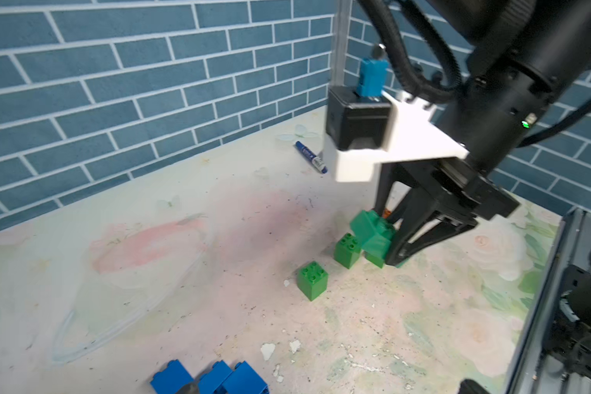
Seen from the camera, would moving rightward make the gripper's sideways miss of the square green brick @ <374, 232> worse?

No

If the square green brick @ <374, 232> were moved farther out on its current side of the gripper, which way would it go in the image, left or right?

Right

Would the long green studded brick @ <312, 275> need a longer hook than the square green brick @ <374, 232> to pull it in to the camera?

Yes

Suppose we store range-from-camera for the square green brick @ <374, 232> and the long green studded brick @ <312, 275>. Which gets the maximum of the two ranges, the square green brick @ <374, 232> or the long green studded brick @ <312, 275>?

The long green studded brick

